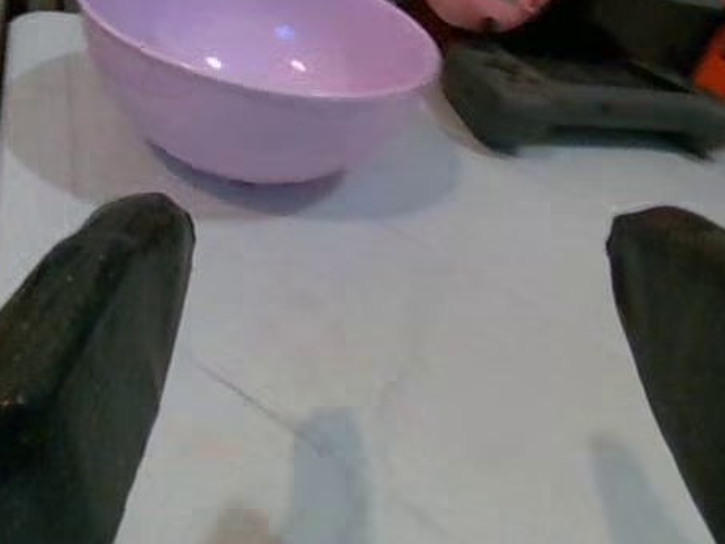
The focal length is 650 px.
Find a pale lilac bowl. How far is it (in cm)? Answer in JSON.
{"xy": [261, 68], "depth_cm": 31.4}
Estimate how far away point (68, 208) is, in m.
0.23
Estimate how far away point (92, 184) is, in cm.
24.7
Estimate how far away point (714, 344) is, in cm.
7.6
